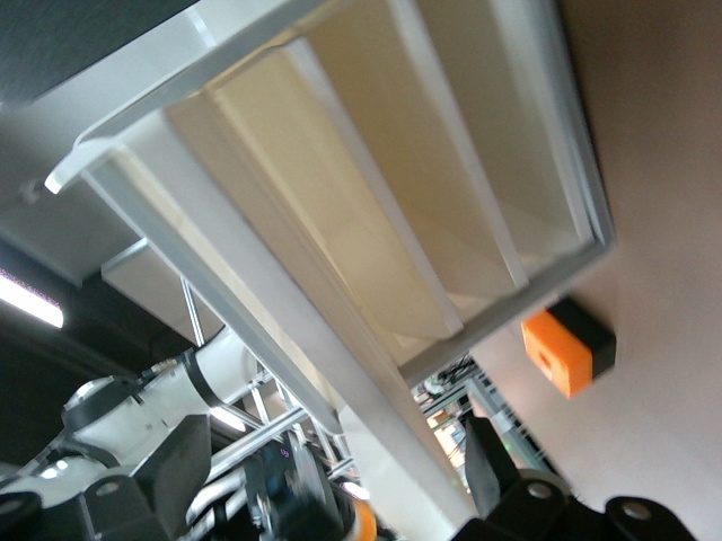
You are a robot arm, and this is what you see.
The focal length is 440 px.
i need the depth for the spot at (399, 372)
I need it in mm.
367 millimeters
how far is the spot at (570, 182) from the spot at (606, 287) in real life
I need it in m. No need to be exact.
0.14 meters
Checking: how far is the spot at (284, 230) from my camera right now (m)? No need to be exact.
0.19 meters
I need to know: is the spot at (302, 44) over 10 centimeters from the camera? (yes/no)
yes
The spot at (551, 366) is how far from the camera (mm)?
507 millimeters
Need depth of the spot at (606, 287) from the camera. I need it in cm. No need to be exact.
42 centimeters
